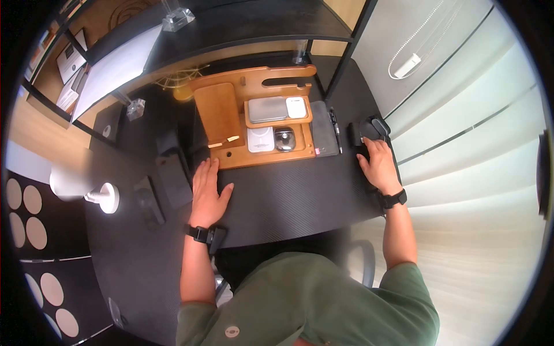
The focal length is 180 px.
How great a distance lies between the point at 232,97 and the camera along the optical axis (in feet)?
1.123

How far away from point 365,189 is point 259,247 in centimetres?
38.2

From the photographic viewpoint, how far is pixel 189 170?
43.4 centimetres

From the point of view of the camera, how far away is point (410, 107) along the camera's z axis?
396 mm

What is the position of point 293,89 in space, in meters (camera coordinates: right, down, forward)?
(0.036, -0.214, 0.410)

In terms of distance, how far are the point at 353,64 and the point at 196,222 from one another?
0.748m

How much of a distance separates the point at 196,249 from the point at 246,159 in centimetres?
25.1

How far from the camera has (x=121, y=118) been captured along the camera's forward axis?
46.5 centimetres

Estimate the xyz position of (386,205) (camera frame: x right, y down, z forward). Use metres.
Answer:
(0.258, 0.074, 0.367)

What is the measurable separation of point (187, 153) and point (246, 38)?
0.337 meters

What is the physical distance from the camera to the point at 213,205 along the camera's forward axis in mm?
374

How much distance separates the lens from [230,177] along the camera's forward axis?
468 millimetres

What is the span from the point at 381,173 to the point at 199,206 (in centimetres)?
43.0

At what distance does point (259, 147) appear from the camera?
1.456ft

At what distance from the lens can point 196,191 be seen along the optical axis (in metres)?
0.404

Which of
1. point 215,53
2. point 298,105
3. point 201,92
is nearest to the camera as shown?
point 201,92

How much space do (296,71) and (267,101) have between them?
10.6 cm

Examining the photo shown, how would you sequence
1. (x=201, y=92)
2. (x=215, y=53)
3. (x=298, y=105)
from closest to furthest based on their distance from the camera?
(x=201, y=92) < (x=298, y=105) < (x=215, y=53)

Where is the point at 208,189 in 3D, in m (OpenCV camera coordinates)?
(-0.163, 0.035, 0.388)

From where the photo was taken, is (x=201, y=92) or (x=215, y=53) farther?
(x=215, y=53)

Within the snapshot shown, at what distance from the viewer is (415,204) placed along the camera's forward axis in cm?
38.0

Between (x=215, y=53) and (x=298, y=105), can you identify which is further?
(x=215, y=53)
